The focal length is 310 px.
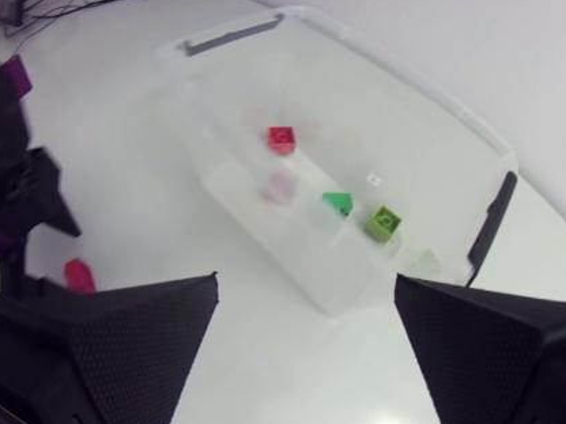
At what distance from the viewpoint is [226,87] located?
303mm

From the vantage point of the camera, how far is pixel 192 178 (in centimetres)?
36.7

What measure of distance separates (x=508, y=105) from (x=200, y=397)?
0.63 meters

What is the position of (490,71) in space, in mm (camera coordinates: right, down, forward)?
(356, -246, 408)

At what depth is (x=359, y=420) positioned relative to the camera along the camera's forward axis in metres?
0.25

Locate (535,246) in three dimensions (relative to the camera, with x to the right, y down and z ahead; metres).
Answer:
(0.412, 0.062, 0.383)

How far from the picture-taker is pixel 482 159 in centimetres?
23.3

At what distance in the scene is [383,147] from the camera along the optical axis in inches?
12.37

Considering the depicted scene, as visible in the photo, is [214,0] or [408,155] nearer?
[408,155]

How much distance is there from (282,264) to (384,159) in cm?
15.8

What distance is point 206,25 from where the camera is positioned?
56.6cm

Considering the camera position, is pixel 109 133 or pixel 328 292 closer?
pixel 328 292

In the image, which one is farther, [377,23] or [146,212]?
[377,23]

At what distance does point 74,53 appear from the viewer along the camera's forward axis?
0.48 m

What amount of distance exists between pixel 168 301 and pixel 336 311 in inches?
9.73

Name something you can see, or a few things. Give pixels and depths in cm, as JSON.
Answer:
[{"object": "container", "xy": [422, 86], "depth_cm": 24.6}]

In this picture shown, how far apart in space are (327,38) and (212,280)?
284mm

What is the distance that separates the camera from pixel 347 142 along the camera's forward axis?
34.5cm
